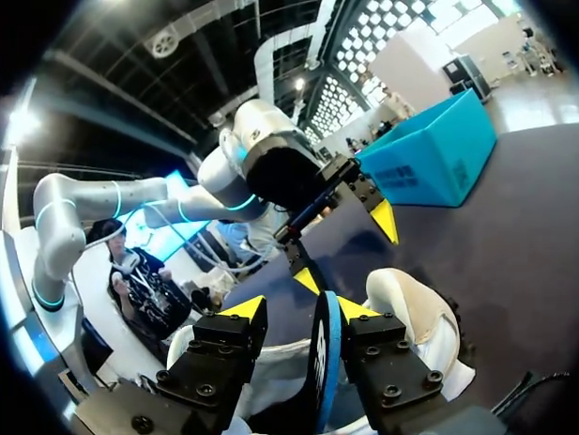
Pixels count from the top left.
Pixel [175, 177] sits 167.7cm from the camera.
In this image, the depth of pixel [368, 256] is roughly 34.2cm.
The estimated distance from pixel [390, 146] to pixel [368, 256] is 21.0cm.
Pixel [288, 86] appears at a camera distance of 601.4cm.
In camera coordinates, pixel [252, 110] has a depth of 32.0cm.
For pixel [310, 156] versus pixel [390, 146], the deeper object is pixel [390, 146].
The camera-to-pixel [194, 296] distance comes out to 294.0cm.
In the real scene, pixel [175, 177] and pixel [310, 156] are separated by 188.3cm, point to point.
